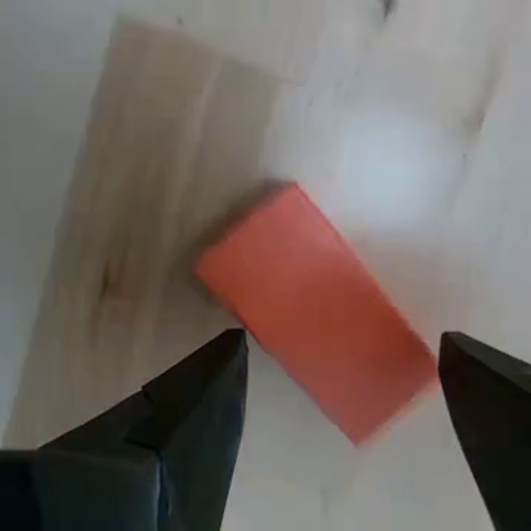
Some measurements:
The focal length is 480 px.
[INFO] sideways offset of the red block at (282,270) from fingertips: left by 0.015 m
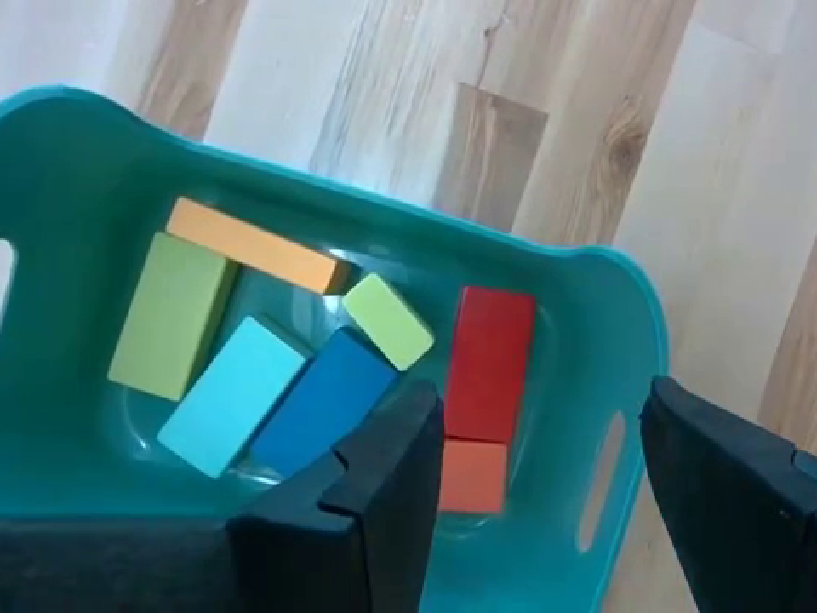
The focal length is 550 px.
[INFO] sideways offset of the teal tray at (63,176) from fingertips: left by 0.145 m
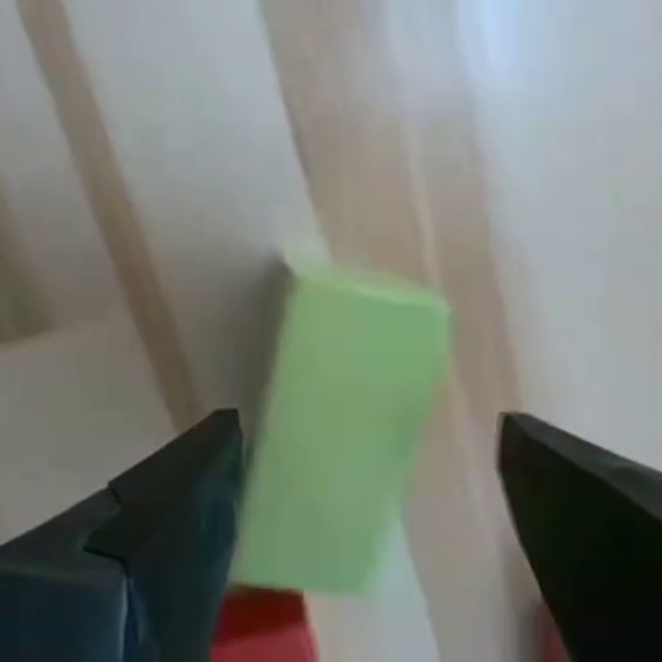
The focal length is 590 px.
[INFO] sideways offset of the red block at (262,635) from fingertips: left by 0.024 m
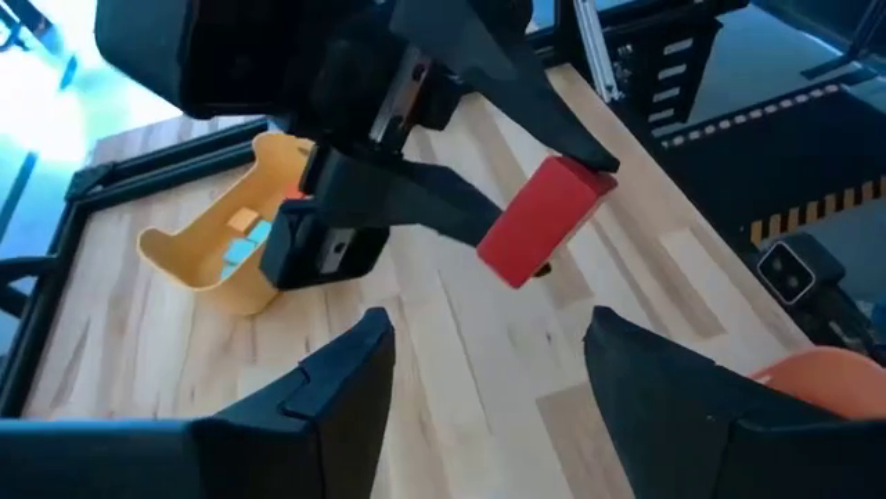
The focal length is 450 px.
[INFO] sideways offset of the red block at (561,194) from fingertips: right by 0.017 m
